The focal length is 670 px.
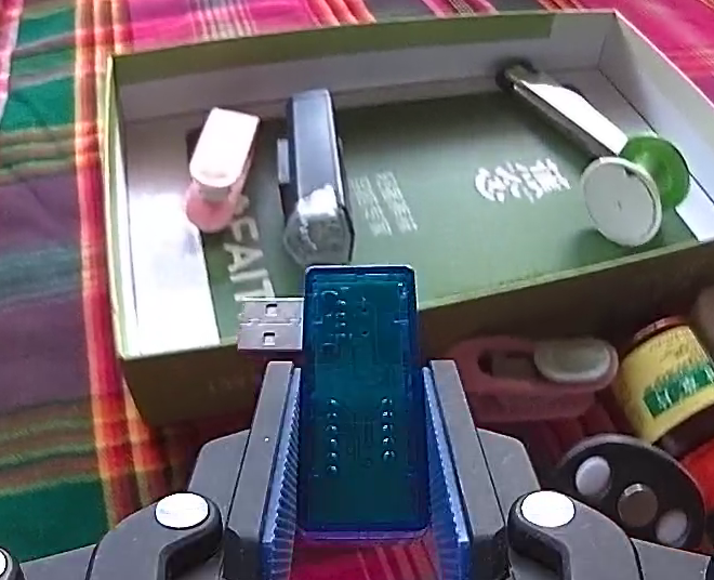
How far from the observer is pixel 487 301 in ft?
0.585

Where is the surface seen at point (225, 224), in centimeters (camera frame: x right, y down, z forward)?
(-4.6, -2.2, 22.7)

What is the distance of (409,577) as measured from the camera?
0.539 ft

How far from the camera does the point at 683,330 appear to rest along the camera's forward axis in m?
0.181

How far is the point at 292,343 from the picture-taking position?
123mm

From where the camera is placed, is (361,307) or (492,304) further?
(492,304)

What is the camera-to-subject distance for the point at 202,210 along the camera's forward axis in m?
0.223

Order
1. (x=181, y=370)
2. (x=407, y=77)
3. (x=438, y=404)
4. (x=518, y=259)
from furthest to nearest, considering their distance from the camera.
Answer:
1. (x=407, y=77)
2. (x=518, y=259)
3. (x=181, y=370)
4. (x=438, y=404)

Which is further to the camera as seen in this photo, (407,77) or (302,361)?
(407,77)

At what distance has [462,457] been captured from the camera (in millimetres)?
93

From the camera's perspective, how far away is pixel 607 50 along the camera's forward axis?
12.05 inches

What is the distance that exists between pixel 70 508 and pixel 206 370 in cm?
5.8

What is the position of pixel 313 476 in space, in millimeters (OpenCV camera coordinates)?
(-8, 33, 113)

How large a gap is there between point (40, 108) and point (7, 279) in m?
0.100

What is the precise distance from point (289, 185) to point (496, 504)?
0.506 ft

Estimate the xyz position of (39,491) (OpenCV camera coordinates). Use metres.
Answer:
(-0.089, 0.060, 0.169)

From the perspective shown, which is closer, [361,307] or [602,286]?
[361,307]

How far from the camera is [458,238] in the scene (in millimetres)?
238

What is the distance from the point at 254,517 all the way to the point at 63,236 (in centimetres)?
18.2

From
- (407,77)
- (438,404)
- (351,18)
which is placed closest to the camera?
(438,404)

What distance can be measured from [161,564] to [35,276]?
0.173 meters

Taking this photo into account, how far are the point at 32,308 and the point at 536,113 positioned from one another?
22.6 cm

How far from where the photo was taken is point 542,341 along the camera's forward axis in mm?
187
